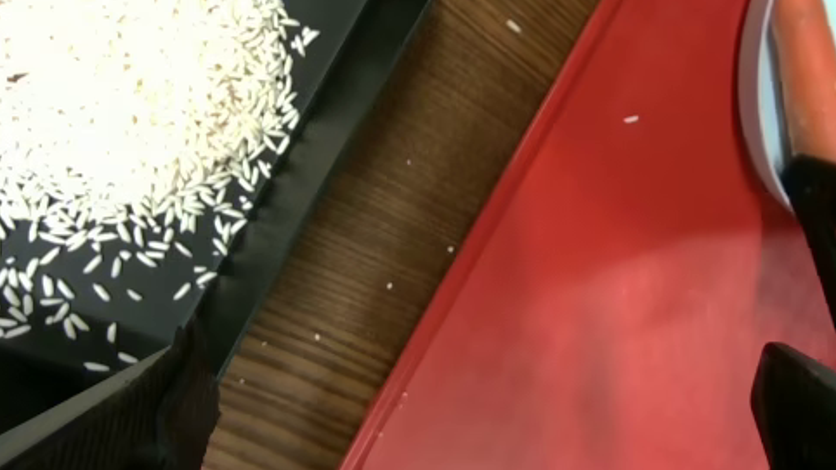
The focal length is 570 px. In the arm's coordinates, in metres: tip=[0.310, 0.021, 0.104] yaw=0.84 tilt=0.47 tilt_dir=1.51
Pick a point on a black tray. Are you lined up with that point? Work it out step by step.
Black tray: pixel (4, 385)
Spot straight below the gripper: (360, 213)
Error right in the image: about -0.104 m
Error up in the image: about -0.038 m
Image right, in the arm's axes = (cos(yaw), sin(yaw)) = (cos(0.84), sin(0.84)) = (0.667, 0.745)
Image up, in the arm's axes = (-sin(yaw), cos(yaw)) = (-0.745, 0.667)
Move = error right * image right + error up * image up = -0.104 * (0.667, 0.745) + (-0.038) * (-0.745, 0.667) = (-0.041, -0.103) m
Target = tip + move = (0.310, 0.021) + (-0.041, -0.103) = (0.269, -0.082) m
Length of the move = sqrt((-0.041)^2 + (-0.103)^2) = 0.111 m
Lined up (within 0.02 m)? 0.111 >= 0.02, so no
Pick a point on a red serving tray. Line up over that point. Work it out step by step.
Red serving tray: pixel (632, 274)
Spot straight below the gripper: (360, 213)
Error right in the image: about 0.120 m
Error up in the image: about -0.037 m
Image right, in the arm's axes = (cos(yaw), sin(yaw)) = (cos(0.84), sin(0.84)) = (0.667, 0.745)
Image up, in the arm's axes = (-sin(yaw), cos(yaw)) = (-0.745, 0.667)
Move = error right * image right + error up * image up = 0.120 * (0.667, 0.745) + (-0.037) * (-0.745, 0.667) = (0.108, 0.065) m
Target = tip + move = (0.310, 0.021) + (0.108, 0.065) = (0.418, 0.086) m
Length of the move = sqrt(0.108^2 + 0.065^2) = 0.126 m
Already lined up (within 0.02 m)? 0.126 >= 0.02, so no
